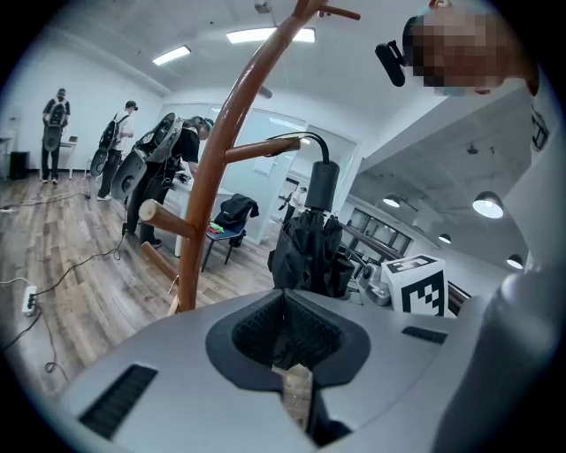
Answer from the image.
> Can you tell if the umbrella is closer to the camera than the point at [274, 175]?
yes
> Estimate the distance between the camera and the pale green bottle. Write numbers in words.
not in the image
> Where in the image can you see a strap?
[296, 139]
